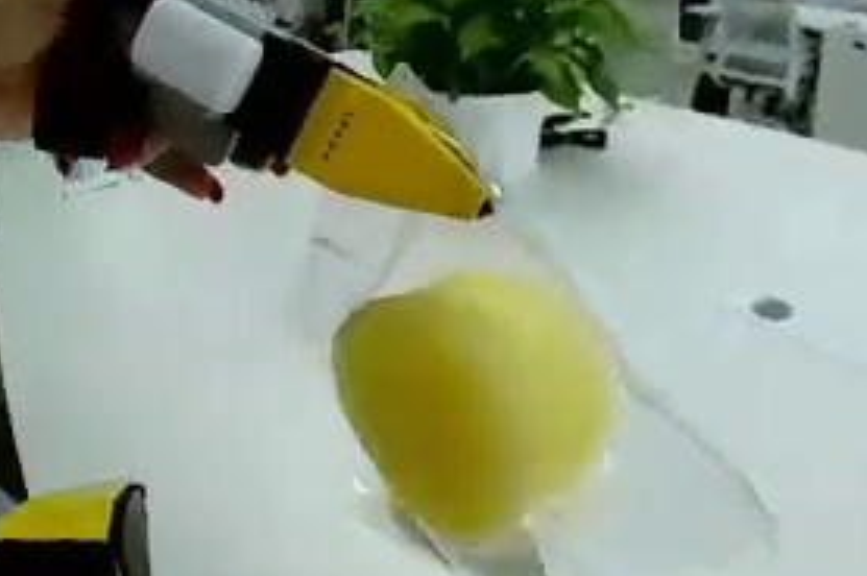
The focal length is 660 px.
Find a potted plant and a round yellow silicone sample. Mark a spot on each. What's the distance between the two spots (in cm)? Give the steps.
Potted plant: pixel (505, 32), depth ≈ 78.3 cm
Round yellow silicone sample: pixel (477, 386), depth ≈ 16.0 cm
Offset across the image ≈ 25.2 cm
Depth offset = 78.3 - 16.0 = 62.3 cm
Distance = √(offset across the image² + depth offset²) = √(25.2² + 62.3²) = 67.2 cm
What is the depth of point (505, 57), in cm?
79.7
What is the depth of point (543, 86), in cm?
80.2
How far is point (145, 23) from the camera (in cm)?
13.9
